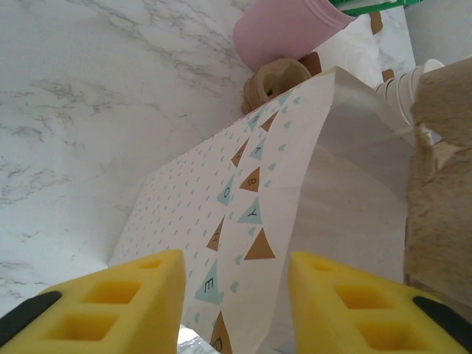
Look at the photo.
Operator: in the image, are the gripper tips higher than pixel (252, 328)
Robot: yes
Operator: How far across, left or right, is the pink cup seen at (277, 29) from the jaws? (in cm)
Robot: right: 4.8 centimetres
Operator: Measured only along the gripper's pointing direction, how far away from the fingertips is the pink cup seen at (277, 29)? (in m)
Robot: 0.352 metres
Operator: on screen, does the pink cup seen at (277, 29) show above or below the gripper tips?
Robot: above
